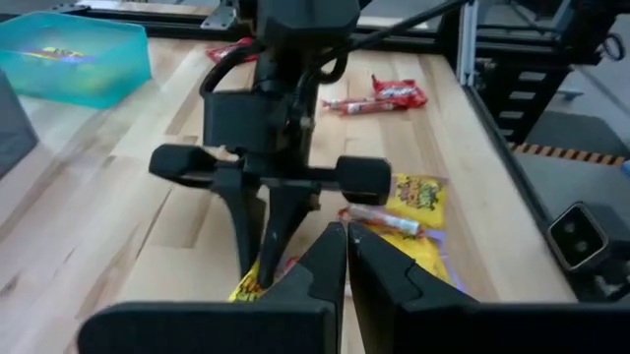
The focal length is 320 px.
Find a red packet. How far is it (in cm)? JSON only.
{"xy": [401, 92], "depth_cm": 44.0}
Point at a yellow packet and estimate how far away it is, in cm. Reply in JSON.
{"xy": [416, 202], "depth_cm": 29.5}
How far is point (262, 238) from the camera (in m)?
0.264
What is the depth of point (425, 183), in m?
0.312
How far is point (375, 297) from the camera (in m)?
0.072
